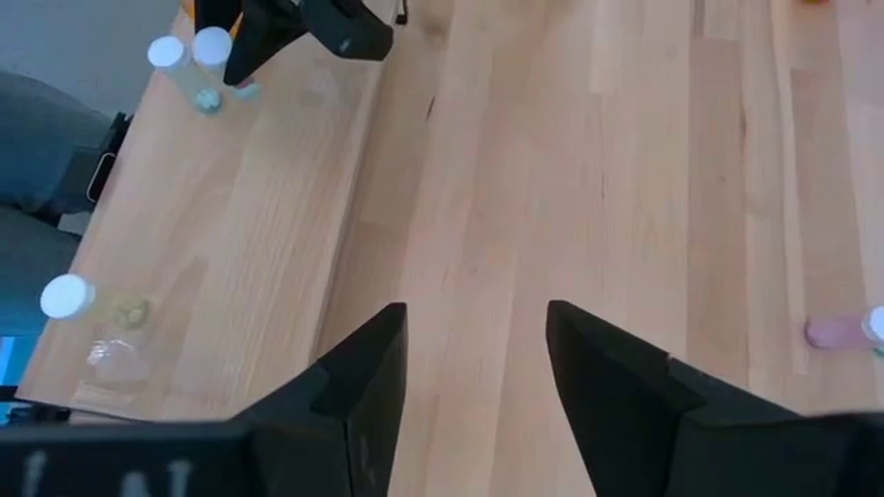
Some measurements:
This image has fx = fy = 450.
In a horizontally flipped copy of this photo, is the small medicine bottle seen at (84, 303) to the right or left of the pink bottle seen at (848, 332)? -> right
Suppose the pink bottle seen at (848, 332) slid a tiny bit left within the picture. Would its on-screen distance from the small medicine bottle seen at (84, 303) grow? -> no
